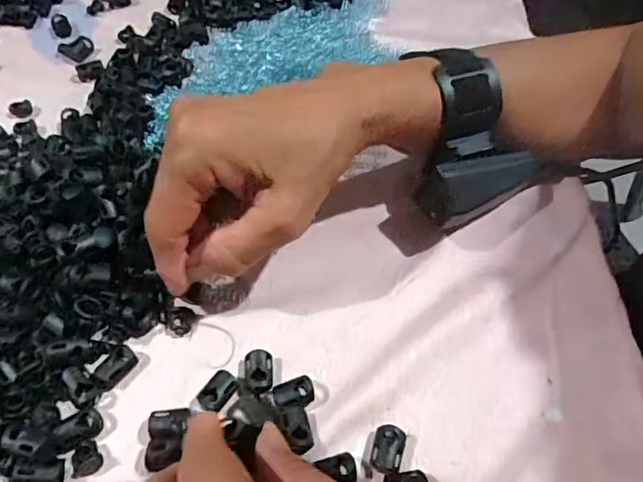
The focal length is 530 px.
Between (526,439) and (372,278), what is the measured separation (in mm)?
114

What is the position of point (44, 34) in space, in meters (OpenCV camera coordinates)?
(-0.225, -0.168, 0.428)

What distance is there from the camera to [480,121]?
0.30 metres

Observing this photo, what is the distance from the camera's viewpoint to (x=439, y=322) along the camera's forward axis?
28.4 cm

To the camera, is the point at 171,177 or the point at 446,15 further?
the point at 446,15

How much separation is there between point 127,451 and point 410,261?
0.589 feet

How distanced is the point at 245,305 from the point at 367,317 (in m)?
0.07

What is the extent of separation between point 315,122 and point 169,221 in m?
0.08

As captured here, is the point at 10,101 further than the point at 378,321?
Yes

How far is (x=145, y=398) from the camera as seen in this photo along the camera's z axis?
0.860ft

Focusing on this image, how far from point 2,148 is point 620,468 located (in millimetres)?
399

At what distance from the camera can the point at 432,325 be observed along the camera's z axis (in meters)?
0.28

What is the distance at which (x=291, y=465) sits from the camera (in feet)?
0.71

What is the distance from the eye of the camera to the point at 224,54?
0.40 m

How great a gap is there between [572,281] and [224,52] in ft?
0.96

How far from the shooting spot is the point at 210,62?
1.309ft

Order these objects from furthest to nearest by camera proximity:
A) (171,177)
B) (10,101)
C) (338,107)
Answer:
1. (10,101)
2. (338,107)
3. (171,177)

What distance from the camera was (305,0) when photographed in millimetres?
442

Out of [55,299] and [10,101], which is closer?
[55,299]

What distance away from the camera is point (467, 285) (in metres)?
0.30

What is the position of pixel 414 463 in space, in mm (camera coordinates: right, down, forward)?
(44, 105, 247)

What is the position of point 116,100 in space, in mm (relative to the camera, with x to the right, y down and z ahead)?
(-141, -96, 362)

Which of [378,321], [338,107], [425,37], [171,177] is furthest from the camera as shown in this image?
[425,37]
